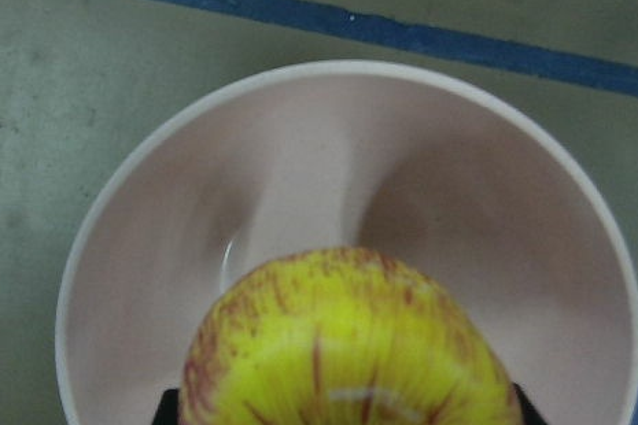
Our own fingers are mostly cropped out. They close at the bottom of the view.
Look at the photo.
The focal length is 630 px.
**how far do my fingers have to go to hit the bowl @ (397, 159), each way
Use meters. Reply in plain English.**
Travel 0.023 m to the right, 0.061 m up and 0.056 m forward.

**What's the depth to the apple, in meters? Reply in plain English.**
Somewhere near 0.118 m.

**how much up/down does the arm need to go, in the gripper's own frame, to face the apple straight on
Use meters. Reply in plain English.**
The apple is 0.024 m up.

